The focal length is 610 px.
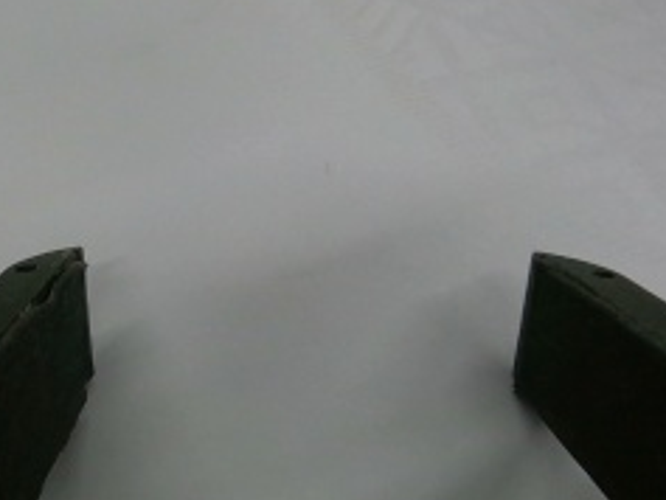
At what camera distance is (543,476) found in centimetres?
10.3

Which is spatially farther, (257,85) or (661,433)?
(257,85)

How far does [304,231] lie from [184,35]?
6.2 cm

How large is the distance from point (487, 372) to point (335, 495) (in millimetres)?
34

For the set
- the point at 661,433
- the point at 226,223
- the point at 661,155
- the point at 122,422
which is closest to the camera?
the point at 661,433

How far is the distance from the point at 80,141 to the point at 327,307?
0.210 feet

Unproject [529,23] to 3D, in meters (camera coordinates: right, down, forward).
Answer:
(0.048, -0.056, 0.158)

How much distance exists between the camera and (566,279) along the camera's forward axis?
0.271ft

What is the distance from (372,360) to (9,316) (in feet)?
0.205

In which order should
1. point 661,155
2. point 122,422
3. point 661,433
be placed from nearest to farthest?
point 661,433
point 122,422
point 661,155

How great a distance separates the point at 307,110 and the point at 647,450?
0.094m

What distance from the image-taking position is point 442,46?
0.497 feet

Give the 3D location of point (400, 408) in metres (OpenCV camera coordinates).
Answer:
(0.011, 0.027, 0.105)

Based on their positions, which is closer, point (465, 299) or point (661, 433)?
point (661, 433)

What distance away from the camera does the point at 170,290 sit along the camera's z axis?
4.33 inches

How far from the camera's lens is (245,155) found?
128 mm

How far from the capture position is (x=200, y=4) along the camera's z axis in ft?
0.493

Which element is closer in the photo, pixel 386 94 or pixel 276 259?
pixel 276 259

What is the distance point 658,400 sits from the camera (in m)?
0.066

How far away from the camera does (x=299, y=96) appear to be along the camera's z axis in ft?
0.453

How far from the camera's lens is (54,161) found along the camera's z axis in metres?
0.121

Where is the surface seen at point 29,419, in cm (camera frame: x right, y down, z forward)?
(-3.5, 2.0, 6.5)

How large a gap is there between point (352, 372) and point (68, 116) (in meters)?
0.082
